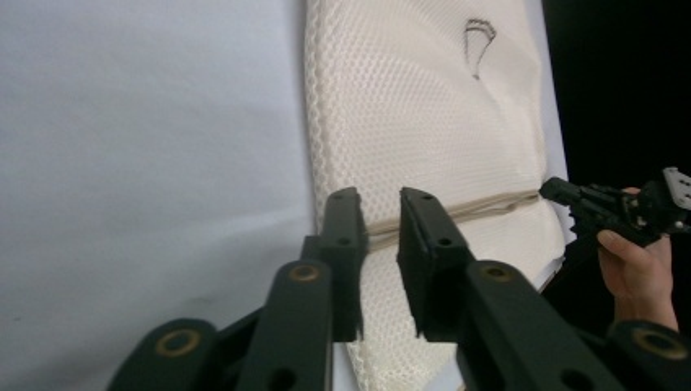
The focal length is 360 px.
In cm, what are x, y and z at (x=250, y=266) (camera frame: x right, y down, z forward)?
(-3.4, 2.5, 12.6)

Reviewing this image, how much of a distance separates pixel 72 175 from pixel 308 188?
0.270ft

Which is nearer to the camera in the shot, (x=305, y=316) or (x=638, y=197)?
(x=305, y=316)

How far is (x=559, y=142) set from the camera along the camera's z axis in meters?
0.57

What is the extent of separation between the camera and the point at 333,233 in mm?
84

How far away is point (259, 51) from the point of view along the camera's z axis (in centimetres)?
13.6

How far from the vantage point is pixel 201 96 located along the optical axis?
0.12 metres

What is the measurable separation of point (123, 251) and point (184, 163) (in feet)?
0.10

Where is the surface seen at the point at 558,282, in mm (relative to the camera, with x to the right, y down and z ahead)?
(328, 134, 543)

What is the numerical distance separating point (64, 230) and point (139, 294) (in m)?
0.03

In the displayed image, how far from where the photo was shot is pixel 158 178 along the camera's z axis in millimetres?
105

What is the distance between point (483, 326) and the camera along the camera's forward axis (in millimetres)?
62

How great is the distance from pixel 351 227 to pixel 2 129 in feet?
0.27

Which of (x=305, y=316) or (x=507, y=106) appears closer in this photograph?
(x=305, y=316)

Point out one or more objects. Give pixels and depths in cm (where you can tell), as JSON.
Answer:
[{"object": "mesh bag", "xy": [422, 123]}, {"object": "zip", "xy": [471, 209], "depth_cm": 27.8}]

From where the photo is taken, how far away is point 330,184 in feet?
0.52

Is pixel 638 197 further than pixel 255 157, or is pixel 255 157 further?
pixel 638 197

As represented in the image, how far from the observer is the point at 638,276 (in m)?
0.40
